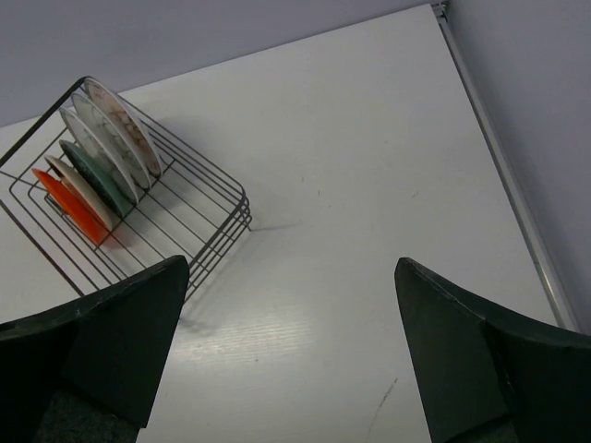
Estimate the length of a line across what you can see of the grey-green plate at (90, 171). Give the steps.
Real size ≈ 13.8 cm
Opposite edges: (65, 140), (127, 212)
Size in the image = √((127 − 65)² + (212 − 140)²) = 95 px
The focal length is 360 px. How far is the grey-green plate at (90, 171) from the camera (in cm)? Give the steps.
Depth = focal length × real size ÷ size in the image = 360 × 13.8 ÷ 95 = 52.3 cm
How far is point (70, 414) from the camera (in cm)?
7.7
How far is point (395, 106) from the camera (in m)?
0.595
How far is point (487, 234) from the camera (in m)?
0.502
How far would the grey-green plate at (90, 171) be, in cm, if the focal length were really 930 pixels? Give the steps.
Depth = focal length × real size ÷ size in the image = 930 × 13.8 ÷ 95 = 135.1 cm
